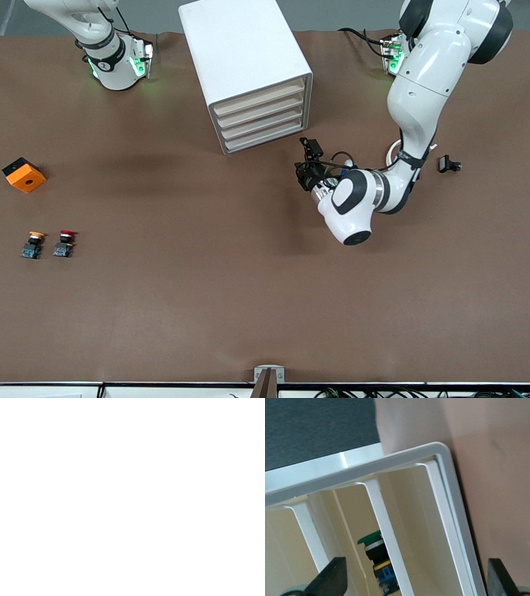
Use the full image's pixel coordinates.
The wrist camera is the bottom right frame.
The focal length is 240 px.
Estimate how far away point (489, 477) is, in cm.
20.9
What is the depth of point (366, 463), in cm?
22.7
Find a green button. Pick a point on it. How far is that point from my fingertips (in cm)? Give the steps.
Where the fingertips would meet: pixel (417, 571), depth: about 16.4 cm
Green button: pixel (379, 562), depth: about 30.2 cm
Ahead = object depth - fingertip depth = 30.2 - 16.4 = 13.8 cm
Right of the fingertips: about -5.7 cm
Down from the fingertips: about 4.0 cm
Straight-line distance = sqrt(ahead^2 + right^2 + down^2) = sqrt(13.8^2 + (-5.7)^2 + 4.0^2) = 15.5 cm
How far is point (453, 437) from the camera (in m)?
0.253
